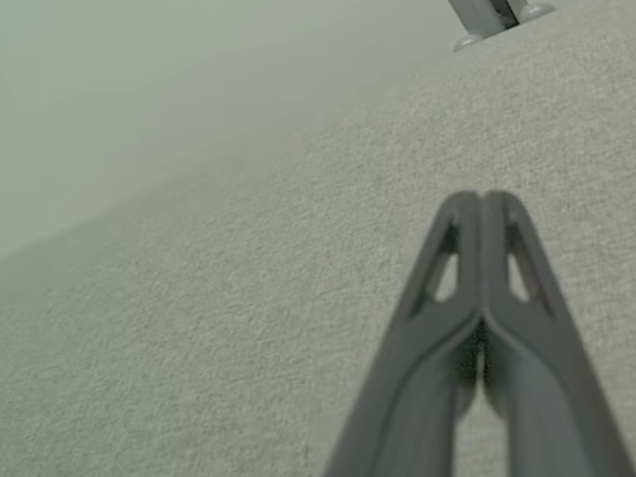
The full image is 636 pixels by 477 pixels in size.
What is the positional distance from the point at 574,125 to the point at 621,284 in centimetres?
9.0

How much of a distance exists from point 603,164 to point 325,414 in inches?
4.96

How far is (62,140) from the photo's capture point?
2.971ft

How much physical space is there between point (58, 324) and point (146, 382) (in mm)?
127

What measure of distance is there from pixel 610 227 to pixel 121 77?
0.709 m

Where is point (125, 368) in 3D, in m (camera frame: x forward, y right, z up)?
(0.333, -0.080, -0.055)

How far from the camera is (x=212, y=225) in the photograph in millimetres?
397

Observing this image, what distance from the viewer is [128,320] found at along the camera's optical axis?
36.9cm

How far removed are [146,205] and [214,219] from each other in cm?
11.9

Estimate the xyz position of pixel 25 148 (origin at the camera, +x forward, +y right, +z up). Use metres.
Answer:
(0.929, -0.343, 0.114)

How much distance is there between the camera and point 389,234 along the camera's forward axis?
0.920ft

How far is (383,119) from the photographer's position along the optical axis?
1.226 feet

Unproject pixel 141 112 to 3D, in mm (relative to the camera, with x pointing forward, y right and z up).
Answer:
(850, -196, 147)

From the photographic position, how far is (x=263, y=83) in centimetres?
78.3

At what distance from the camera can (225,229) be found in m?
0.383

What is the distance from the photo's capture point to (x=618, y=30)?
0.966 feet

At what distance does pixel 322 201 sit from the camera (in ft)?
1.108
